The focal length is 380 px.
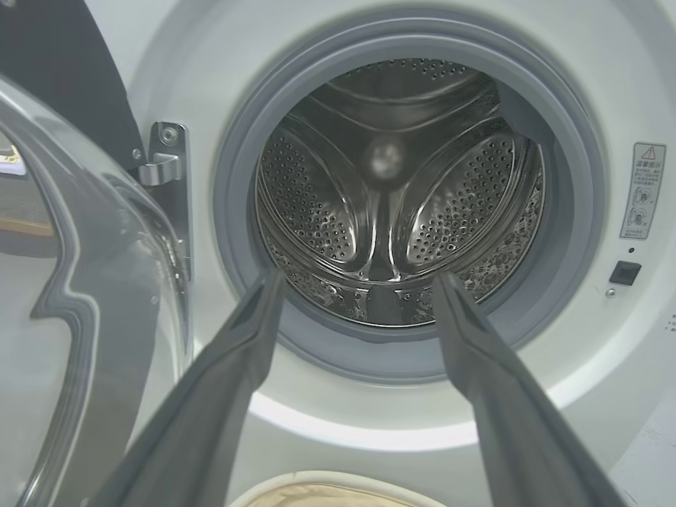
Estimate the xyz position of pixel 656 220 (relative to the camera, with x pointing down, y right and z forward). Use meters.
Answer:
(-0.027, 0.269, 0.291)

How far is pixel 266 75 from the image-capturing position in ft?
0.886

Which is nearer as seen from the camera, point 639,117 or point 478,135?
point 639,117

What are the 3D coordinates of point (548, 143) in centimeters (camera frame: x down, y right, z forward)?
(-8.7, 16.7, 28.2)

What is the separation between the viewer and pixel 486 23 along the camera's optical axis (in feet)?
0.790

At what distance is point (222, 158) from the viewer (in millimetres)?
296

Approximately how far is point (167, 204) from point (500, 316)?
321 mm

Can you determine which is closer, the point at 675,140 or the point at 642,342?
the point at 675,140

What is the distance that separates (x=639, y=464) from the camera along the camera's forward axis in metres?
0.697

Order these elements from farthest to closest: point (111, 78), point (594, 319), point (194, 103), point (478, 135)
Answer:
point (478, 135) > point (594, 319) > point (194, 103) > point (111, 78)

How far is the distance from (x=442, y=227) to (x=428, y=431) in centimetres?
33.3

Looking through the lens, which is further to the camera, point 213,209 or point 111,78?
point 213,209

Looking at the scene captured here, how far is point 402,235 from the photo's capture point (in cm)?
67.5

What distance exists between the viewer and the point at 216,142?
0.963 ft

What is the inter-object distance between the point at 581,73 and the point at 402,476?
0.442 metres

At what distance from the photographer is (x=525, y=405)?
0.064m

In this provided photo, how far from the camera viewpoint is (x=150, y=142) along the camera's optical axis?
289 millimetres

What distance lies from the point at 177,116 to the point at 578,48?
0.960ft

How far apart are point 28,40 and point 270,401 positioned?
0.365 metres

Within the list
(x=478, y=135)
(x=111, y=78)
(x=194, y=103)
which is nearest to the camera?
(x=111, y=78)

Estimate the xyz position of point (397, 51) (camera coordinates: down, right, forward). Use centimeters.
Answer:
(-14.0, 4.1, 25.2)

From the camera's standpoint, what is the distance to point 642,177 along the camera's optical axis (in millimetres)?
277

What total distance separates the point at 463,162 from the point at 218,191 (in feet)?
1.421
